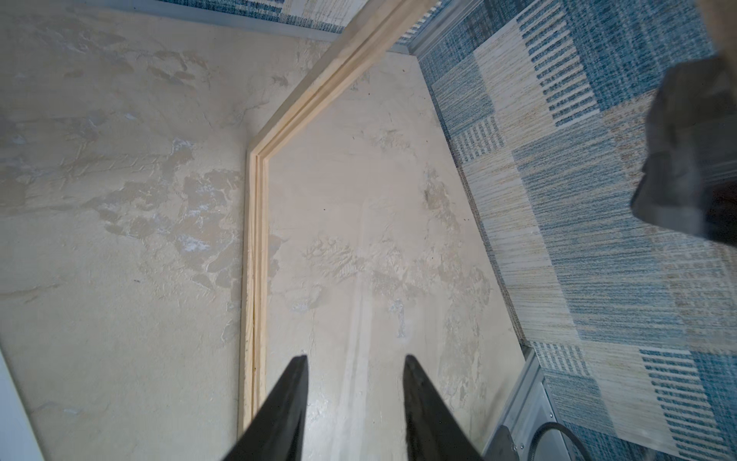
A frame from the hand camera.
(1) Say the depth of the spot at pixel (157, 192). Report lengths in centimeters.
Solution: approximately 25.2 centimeters
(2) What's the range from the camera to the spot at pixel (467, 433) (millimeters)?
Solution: approximately 432 millimeters
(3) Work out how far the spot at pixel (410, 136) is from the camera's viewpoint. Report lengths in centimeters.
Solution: approximately 51.3 centimeters
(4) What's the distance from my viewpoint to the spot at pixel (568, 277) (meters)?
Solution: approximately 0.530 meters
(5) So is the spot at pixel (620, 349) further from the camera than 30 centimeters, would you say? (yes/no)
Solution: yes
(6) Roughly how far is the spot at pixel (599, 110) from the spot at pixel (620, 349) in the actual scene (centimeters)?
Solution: approximately 42.2 centimeters
